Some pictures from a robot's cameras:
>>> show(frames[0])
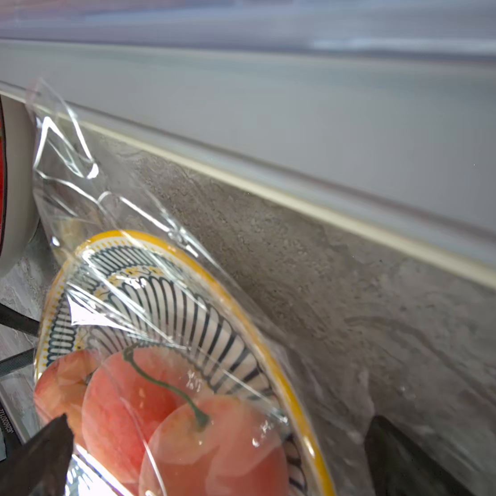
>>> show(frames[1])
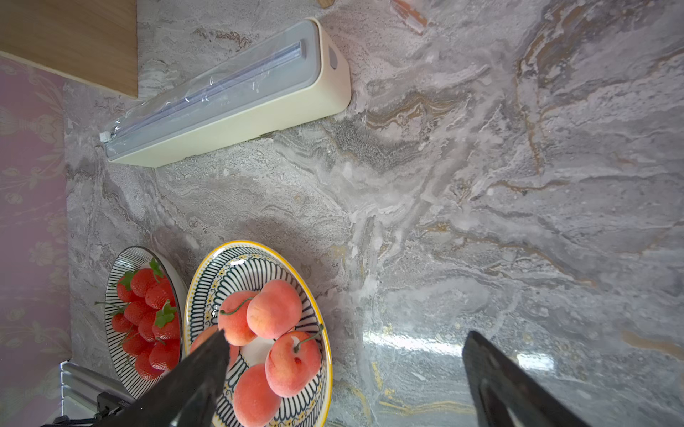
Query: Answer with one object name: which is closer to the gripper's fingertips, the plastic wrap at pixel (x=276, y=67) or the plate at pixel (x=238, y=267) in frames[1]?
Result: the plastic wrap
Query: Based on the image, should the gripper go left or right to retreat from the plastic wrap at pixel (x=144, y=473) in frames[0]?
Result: right
